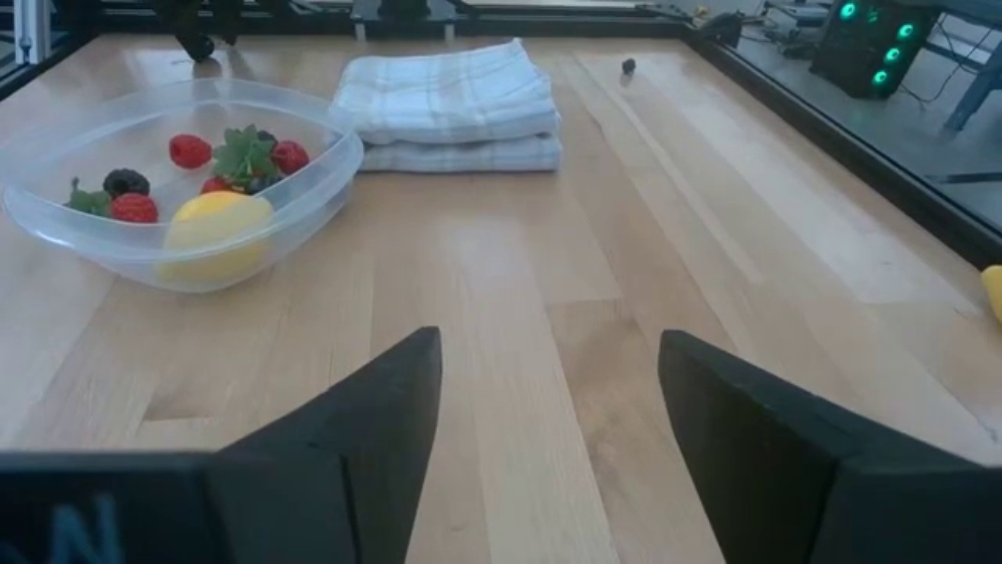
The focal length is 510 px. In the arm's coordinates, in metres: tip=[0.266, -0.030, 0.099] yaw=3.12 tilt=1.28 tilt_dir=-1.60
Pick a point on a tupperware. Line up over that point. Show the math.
Tupperware: pixel (173, 179)
Where the gripper would land: below the picture
Offset right in the picture ~ -0.232 m
Offset up in the picture ~ 0.241 m
Picture right, in the arm's axes = (cos(yaw), sin(yaw)) = (cos(3.12), sin(3.12)) = (-1.000, 0.022)
Picture up, in the arm's axes = (-sin(yaw), cos(yaw)) = (-0.022, -1.000)
Move = offset right * picture right + offset up * picture up = -0.232 * (-1.000, 0.022) + 0.241 * (-0.022, -1.000) = (0.227, -0.246) m
New position = tip + move = (0.266, -0.030) + (0.227, -0.246) = (0.493, -0.276) m
Length of the move = sqrt(0.227**2 + (-0.246)**2) = 0.335 m
Already lined up (within 0.02 m)? 0.335 >= 0.02, so no
